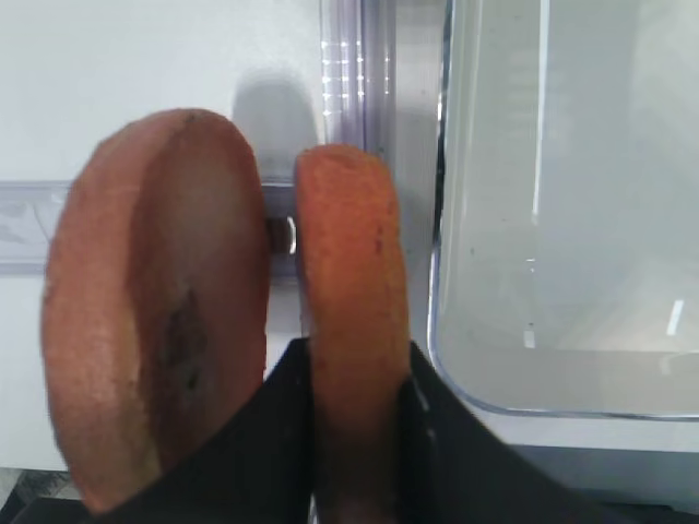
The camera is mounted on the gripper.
The depth of the tray near (546, 218) is seventeen centimetres.
Seen from the camera, the point at (59, 182) lies at a depth of eighteen centimetres.
Measured from the camera, the point at (511, 439) is twenty-one centimetres away.
